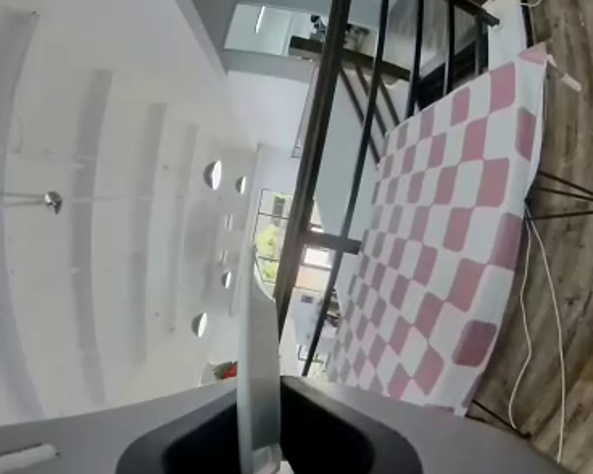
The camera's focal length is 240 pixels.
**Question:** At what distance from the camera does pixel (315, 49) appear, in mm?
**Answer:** 2107 mm

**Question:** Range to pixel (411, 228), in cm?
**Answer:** 60.1 cm

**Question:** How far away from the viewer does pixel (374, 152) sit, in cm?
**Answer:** 238.6 cm

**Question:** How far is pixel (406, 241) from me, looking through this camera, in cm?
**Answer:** 61.3 cm

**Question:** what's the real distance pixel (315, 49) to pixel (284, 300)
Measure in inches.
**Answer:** 95.1 in

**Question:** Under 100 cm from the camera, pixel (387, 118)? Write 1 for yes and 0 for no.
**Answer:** 0

